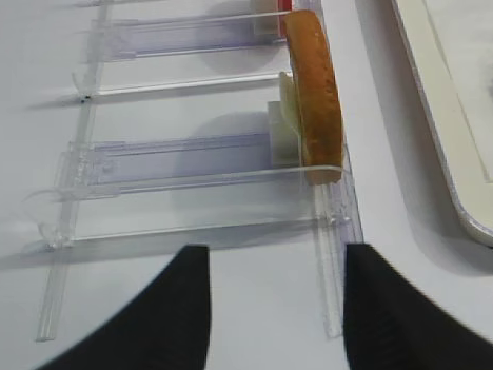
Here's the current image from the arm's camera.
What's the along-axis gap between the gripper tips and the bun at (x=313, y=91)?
16.7 centimetres
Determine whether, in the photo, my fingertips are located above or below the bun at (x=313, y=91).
below
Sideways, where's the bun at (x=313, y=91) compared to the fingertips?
2.2 centimetres right
